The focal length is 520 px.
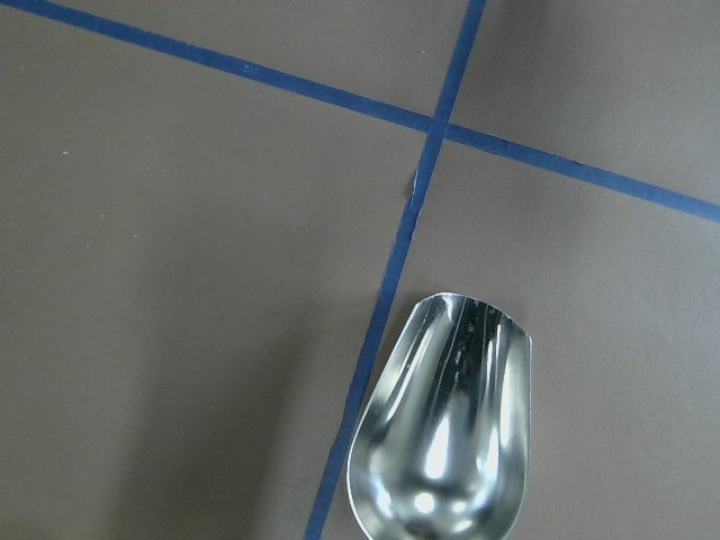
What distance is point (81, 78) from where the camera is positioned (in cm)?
31.8

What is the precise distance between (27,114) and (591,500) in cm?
42.1

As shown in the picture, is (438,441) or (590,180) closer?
(438,441)

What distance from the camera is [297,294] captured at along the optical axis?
0.319 metres

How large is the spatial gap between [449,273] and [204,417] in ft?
0.573

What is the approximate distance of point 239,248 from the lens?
319mm

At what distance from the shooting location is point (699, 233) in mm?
320

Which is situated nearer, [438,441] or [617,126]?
[438,441]

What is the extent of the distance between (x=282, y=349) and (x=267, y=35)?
193mm

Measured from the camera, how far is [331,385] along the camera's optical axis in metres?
0.320

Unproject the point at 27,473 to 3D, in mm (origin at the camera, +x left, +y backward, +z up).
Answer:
(206, -319, -126)

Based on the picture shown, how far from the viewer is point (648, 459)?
0.322m

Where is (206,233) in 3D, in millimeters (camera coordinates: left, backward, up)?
(95, -319, 21)

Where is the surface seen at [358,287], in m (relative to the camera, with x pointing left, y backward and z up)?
(0.002, -0.319, -0.012)

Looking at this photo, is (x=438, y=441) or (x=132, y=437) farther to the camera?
(x=132, y=437)

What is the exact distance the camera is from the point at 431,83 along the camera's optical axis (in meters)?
0.319

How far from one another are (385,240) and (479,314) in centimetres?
7.2

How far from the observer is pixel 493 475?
298mm

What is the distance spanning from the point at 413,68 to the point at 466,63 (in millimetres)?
33

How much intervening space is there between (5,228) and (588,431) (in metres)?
0.381

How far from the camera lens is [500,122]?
0.319 metres
